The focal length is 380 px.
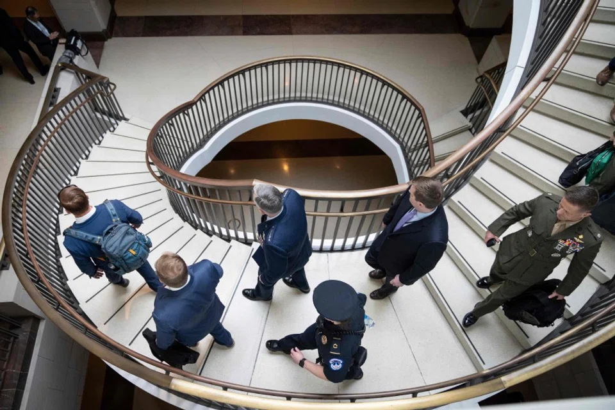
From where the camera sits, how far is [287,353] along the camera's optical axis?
3607 mm

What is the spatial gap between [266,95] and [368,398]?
7.16 meters

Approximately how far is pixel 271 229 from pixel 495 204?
285 cm

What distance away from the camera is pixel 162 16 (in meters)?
10.2

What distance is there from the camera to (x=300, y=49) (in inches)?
381

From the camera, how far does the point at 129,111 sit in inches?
328

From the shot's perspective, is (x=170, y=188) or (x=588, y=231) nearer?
(x=588, y=231)

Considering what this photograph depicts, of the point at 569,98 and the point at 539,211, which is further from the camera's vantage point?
the point at 569,98

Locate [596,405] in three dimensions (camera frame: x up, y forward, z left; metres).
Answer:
(-0.88, 1.69, -1.27)

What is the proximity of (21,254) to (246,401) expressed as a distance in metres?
2.66

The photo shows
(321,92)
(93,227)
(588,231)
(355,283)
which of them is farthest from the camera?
(321,92)

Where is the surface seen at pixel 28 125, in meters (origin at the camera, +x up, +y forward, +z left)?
(1.58, 7.56, 5.51)

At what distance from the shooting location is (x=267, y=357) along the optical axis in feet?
11.9

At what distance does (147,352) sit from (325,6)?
1009cm

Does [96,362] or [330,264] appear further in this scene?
[96,362]

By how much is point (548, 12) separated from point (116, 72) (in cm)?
864

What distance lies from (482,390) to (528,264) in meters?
1.11

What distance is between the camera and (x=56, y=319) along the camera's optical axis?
2975 mm

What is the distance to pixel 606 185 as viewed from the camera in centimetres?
349

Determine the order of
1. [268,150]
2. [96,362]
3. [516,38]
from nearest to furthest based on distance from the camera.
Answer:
[516,38] < [96,362] < [268,150]

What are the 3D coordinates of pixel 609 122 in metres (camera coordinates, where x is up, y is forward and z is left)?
(0.92, 4.24, -3.35)

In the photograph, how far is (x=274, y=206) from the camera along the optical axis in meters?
2.96

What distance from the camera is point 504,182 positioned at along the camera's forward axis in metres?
4.54
